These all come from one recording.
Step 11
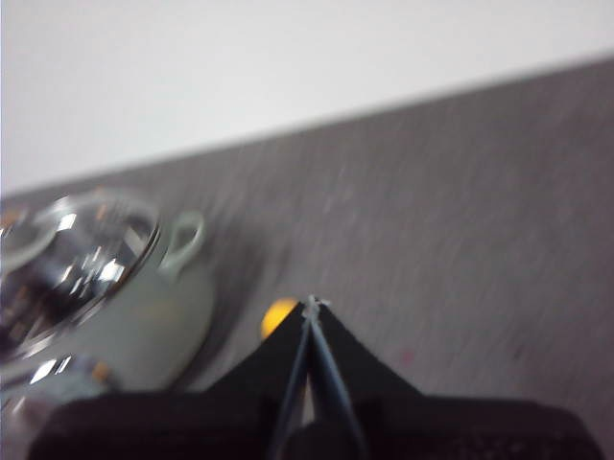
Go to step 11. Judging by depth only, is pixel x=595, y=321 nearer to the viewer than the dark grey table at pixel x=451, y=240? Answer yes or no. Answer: Yes.
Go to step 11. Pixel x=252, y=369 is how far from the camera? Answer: 0.088 metres.
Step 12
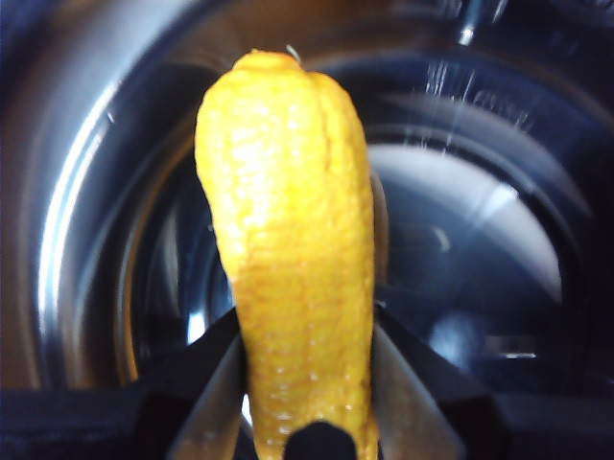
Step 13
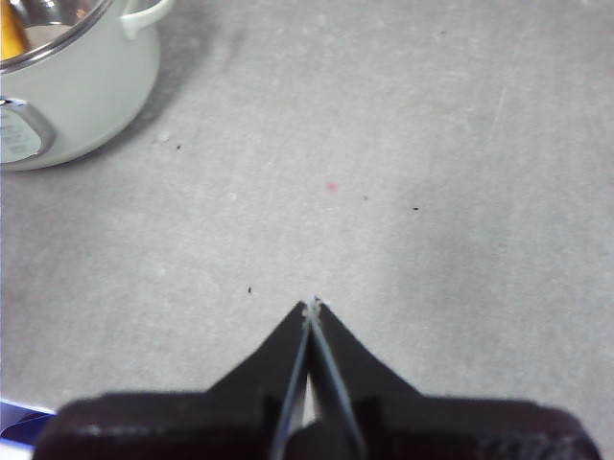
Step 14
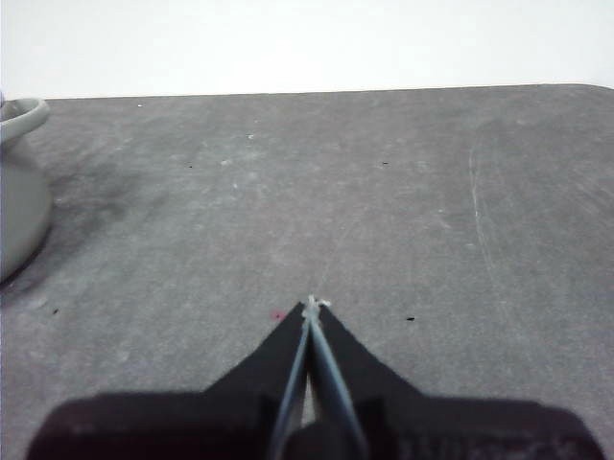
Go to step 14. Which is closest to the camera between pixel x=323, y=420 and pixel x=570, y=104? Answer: Pixel x=323, y=420.
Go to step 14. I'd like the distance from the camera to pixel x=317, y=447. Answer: 0.080 metres.
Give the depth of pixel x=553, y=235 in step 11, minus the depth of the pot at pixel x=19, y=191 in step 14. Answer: 0.107 metres.
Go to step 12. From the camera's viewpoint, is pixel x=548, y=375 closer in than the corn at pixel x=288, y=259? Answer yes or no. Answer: No.
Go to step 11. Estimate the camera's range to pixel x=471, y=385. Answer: 0.342 metres.
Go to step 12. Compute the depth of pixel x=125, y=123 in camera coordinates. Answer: 0.145 metres.
